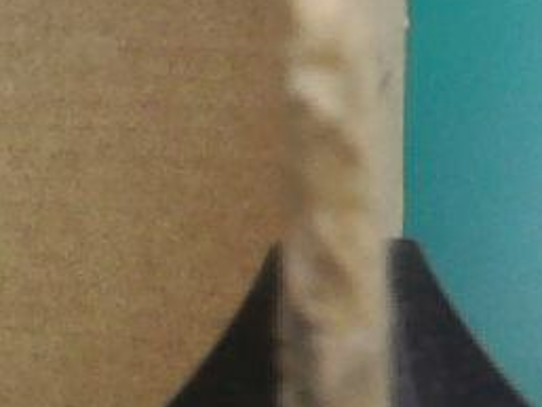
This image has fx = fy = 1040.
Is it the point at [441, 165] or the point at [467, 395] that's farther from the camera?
the point at [441, 165]

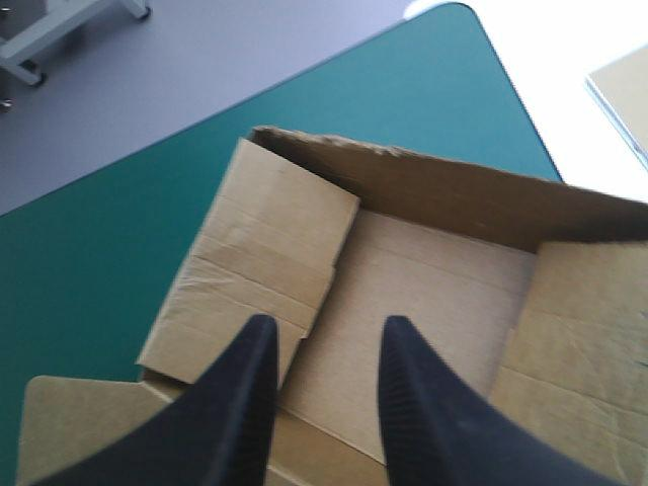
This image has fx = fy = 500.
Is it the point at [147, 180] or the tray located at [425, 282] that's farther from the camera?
the point at [147, 180]

